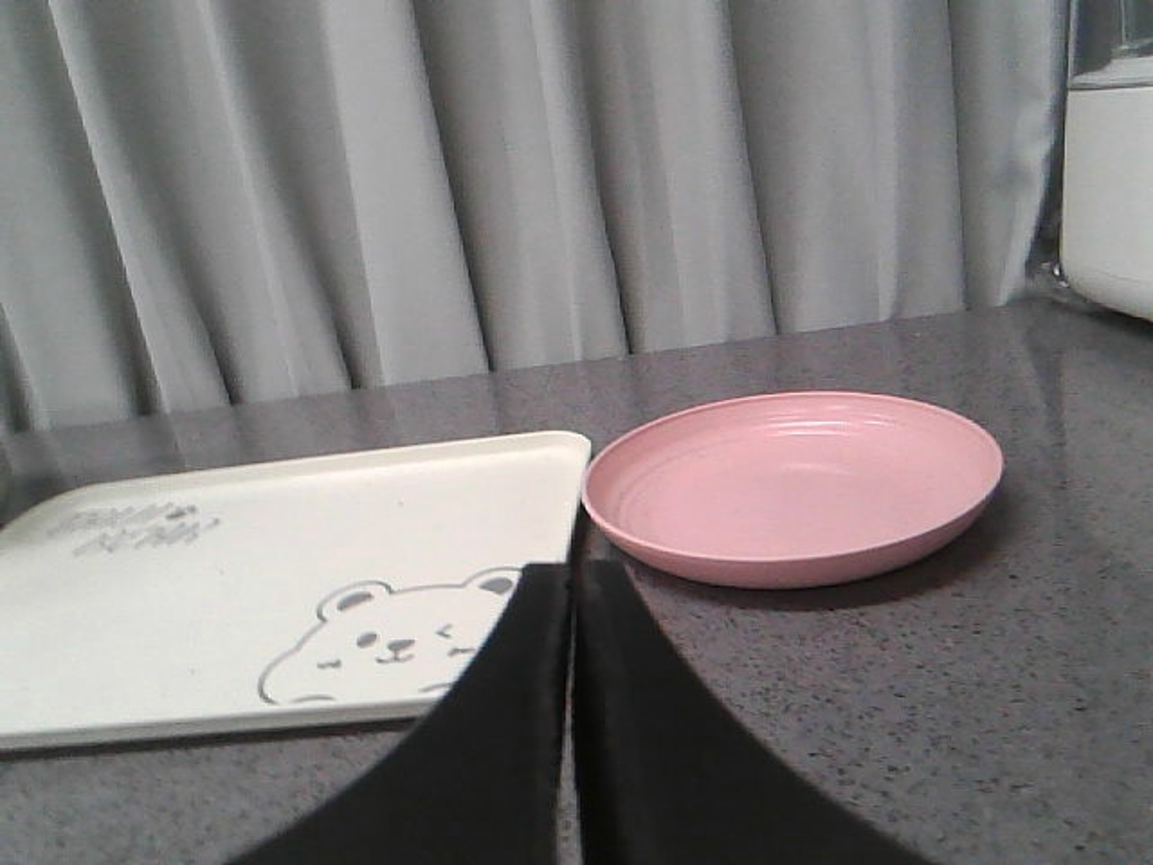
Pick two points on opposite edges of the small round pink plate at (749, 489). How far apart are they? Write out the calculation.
Physical span ≈ 18.8 cm
Edges: (584, 489), (993, 489)
Apparent span = 993 − 584 = 409 px
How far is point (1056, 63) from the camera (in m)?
0.677
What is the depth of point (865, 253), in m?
0.757
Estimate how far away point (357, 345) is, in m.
0.827
